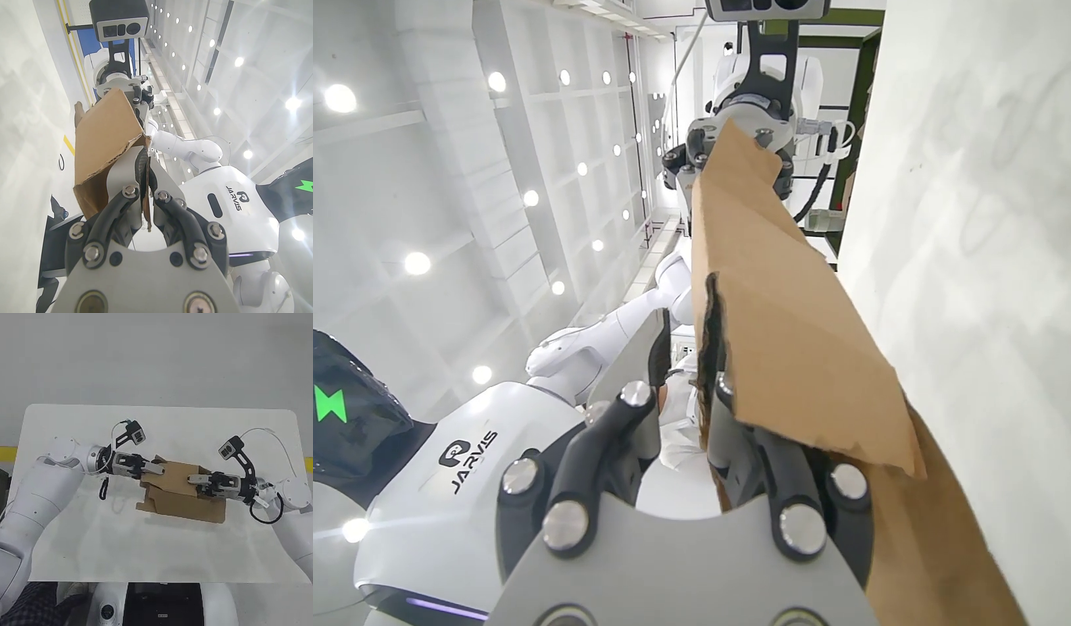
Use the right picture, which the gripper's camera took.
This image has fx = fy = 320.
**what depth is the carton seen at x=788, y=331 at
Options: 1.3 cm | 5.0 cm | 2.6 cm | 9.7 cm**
9.7 cm

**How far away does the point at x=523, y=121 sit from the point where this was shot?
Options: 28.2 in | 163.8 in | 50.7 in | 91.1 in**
163.8 in

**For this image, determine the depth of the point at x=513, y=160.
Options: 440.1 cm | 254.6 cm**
440.1 cm

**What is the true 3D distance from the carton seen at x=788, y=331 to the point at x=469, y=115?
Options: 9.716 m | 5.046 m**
5.046 m

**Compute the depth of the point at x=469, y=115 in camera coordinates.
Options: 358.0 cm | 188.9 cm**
358.0 cm

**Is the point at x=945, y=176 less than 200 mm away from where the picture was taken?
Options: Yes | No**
No

